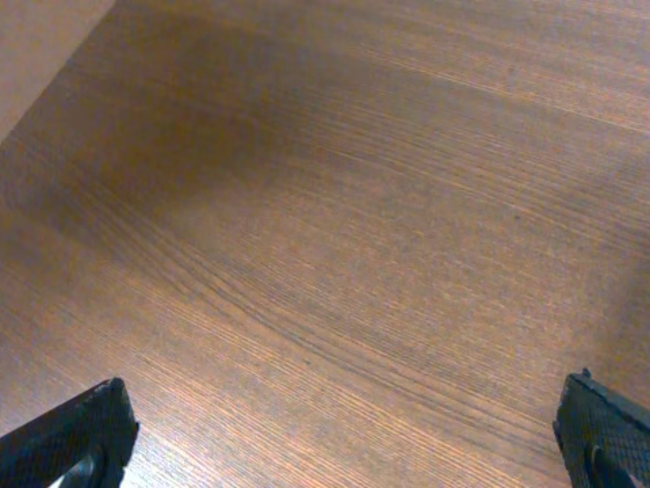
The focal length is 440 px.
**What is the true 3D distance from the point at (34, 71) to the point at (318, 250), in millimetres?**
approx. 401mm

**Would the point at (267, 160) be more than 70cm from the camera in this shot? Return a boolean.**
false

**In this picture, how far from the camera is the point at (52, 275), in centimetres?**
approx. 42.0cm

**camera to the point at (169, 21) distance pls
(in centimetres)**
approx. 52.7cm

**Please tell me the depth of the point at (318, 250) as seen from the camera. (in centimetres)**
approx. 36.7cm

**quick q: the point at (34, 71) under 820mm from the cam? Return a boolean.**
true

